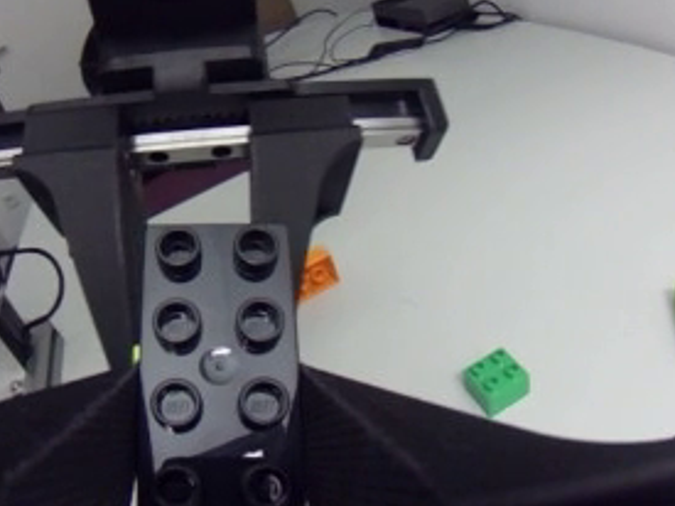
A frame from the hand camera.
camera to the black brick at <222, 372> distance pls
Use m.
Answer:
0.101 meters.
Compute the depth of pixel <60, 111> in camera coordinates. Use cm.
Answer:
14.4 centimeters.
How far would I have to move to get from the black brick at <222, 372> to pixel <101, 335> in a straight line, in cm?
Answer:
4.8 centimeters.
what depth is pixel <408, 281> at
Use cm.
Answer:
46.3 centimeters.
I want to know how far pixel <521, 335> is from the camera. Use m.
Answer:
0.378 meters.
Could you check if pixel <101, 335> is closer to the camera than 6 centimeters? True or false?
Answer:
False.
